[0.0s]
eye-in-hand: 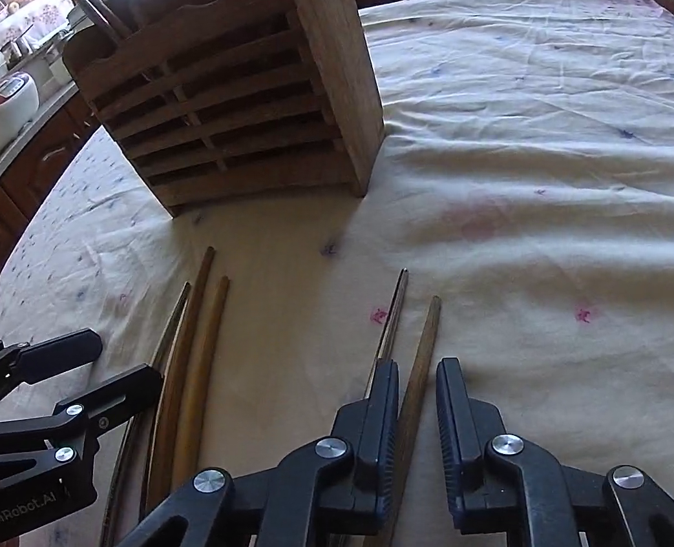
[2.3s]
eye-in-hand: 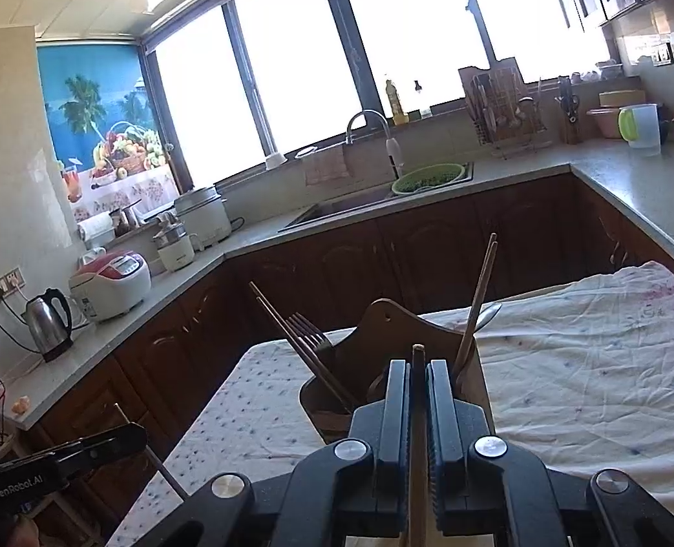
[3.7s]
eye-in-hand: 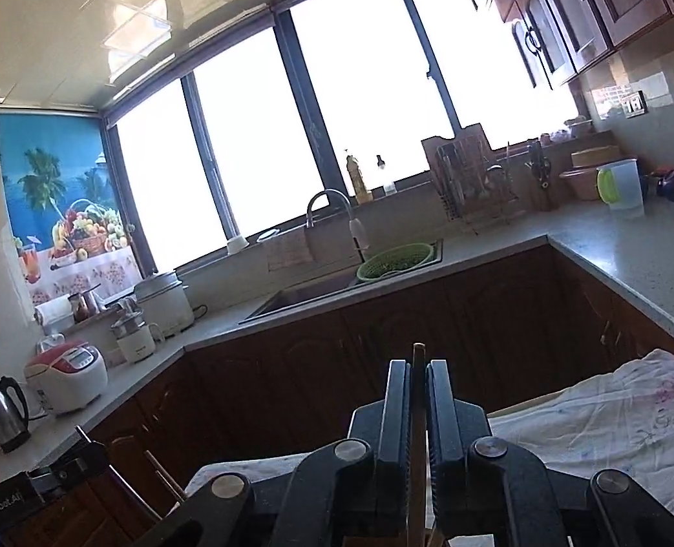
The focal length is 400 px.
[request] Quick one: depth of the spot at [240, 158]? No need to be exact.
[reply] Seen from the camera, the spot at [240, 158] lies at a depth of 83 in.
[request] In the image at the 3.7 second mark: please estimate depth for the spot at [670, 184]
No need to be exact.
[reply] Looking through the camera, the spot at [670, 184] is about 33 in away.
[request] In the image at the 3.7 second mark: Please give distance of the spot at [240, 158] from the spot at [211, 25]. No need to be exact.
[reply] The real-world distance between the spot at [240, 158] and the spot at [211, 25] is approximately 33 in.
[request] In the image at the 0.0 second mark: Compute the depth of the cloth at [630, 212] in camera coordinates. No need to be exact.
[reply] The camera is separated from the cloth at [630, 212] by 5 in.
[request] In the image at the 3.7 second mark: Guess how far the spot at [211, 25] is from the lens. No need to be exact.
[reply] The distance from the camera to the spot at [211, 25] is 75 in.
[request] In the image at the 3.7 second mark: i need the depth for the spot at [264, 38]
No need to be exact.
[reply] The distance from the camera to the spot at [264, 38] is 75 in.
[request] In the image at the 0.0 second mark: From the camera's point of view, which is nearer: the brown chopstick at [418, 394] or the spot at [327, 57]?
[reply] Measured from the camera, the closer of the brown chopstick at [418, 394] and the spot at [327, 57] is the brown chopstick at [418, 394].
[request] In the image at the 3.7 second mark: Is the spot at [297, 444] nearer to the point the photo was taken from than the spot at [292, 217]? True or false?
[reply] True.
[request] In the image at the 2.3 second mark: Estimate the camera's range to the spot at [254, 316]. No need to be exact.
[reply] The scene depth at the spot at [254, 316] is 70 in.
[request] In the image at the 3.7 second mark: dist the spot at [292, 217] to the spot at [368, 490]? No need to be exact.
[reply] A string stretched from the spot at [292, 217] to the spot at [368, 490] would measure 81 in.
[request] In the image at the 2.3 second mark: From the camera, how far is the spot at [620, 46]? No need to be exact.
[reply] Relative to the camera, the spot at [620, 46] sits at a depth of 53 in.
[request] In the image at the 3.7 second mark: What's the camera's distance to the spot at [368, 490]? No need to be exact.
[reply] From where the picture was taken, the spot at [368, 490] is about 3 in away.
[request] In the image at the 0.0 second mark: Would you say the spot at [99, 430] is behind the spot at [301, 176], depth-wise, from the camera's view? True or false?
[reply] False.
